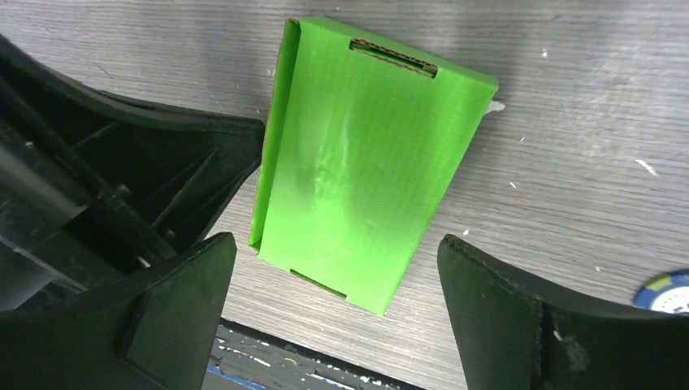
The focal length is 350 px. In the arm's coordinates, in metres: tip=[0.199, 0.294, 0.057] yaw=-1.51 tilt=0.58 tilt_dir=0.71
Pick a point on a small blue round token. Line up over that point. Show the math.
Small blue round token: pixel (664, 294)
Spot straight below the gripper: (351, 218)
Gap right in the picture ≈ 0.139 m
Gap up in the picture ≈ -0.024 m
Picture right, in the arm's axes = (cos(yaw), sin(yaw)) = (cos(-1.51), sin(-1.51)) = (0.061, -0.998)
Picture up, in the arm's axes = (-sin(yaw), cos(yaw)) = (0.998, 0.061)
Move = gap right × picture right + gap up × picture up = 0.139 × (0.061, -0.998) + (-0.024) × (0.998, 0.061) = (-0.015, -0.140) m
Goal = tip + move = (0.199, 0.294) + (-0.015, -0.140) = (0.184, 0.154) m
Length of the move = √((-0.015)² + (-0.140)²) = 0.141 m
Lined up already (within 0.02 m)? 0.141 ≥ 0.02, so no
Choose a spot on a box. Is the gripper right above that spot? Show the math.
Box: pixel (379, 109)
Spot straight below the gripper: (351, 218)
Gap right in the picture ≈ 0.012 m
Gap up in the picture ≈ 0.053 m
Picture right, in the arm's axes = (cos(yaw), sin(yaw)) = (cos(-1.51), sin(-1.51)) = (0.061, -0.998)
Picture up, in the arm's axes = (-sin(yaw), cos(yaw)) = (0.998, 0.061)
Move = gap right × picture right + gap up × picture up = 0.012 × (0.061, -0.998) + 0.053 × (0.998, 0.061) = (0.054, -0.009) m
Goal = tip + move = (0.199, 0.294) + (0.054, -0.009) = (0.253, 0.285) m
Length of the move = √(0.054² + (-0.009)²) = 0.055 m
Lined up (within 0.02 m)? 0.055 ≥ 0.02, so no
